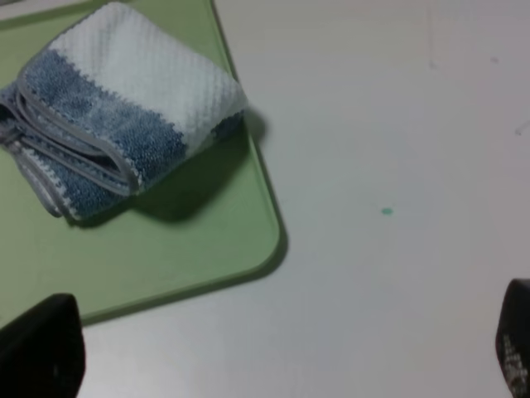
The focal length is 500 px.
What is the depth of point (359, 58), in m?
0.473
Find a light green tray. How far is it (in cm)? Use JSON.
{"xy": [203, 232], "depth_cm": 38.6}
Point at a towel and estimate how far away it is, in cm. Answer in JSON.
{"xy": [114, 104], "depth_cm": 38.2}
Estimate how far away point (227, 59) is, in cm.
48.0
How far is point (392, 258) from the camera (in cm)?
36.5
